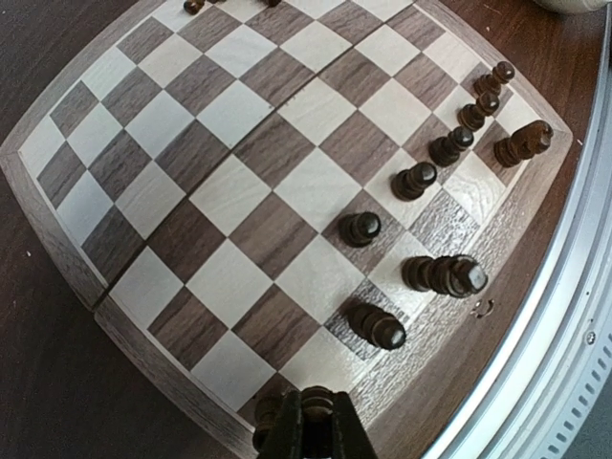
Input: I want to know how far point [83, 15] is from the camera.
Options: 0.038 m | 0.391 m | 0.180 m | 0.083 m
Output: 0.180 m
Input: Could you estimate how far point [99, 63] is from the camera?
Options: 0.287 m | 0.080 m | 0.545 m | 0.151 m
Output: 0.151 m
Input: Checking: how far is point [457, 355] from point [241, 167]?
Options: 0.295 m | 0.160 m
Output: 0.160 m
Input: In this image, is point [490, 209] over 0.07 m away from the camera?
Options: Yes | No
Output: Yes
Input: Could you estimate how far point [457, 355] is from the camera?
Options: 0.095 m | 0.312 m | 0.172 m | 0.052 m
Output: 0.172 m
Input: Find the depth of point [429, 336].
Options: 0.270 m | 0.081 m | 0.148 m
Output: 0.148 m
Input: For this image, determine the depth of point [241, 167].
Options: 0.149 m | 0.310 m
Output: 0.149 m
